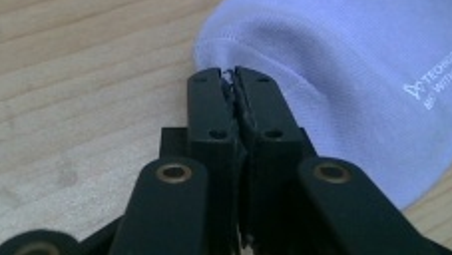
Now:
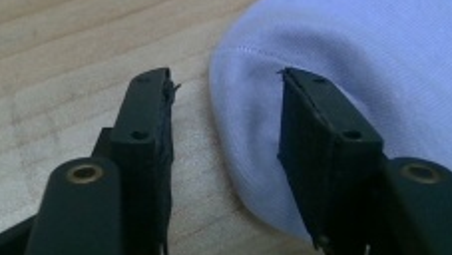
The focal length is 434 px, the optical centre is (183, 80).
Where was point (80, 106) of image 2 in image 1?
[35, 96]
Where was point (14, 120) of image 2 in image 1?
out of view
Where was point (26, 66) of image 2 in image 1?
out of view
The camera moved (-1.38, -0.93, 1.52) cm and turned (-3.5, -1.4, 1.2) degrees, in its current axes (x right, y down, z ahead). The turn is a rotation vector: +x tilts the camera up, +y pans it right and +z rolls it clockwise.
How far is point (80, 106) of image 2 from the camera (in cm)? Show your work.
Same point in image 1: (35, 96)
Lens distortion: small
With the camera's turn undone = (35, 96) rotated by (3.5, 1.4, -1.2) degrees = (47, 72)
Parallax in y = 72 - 106 = -34 px
Pixels from centre = 72 - 80 = -8 px
Depth = (focal length * move down - pixels from centre * move ahead) / parallax = (434 * (-0.93) - (-8) * 1.52) / (-34) = (-403.62 - (-12.16)) / (-34) = -391.46 / (-34) = 11.5 cm
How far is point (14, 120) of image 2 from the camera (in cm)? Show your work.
Same point in image 1: out of view, so can't triangulate
Depth ≈ 11.6 cm
